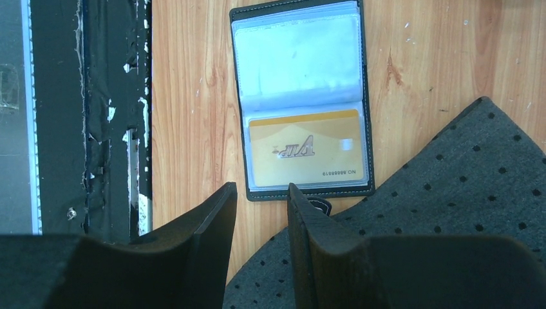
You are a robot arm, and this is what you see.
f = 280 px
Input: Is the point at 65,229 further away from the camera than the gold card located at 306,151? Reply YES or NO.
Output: YES
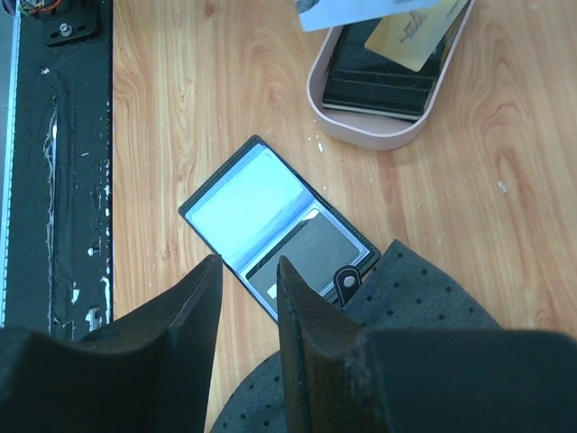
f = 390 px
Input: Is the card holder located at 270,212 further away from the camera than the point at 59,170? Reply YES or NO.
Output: NO
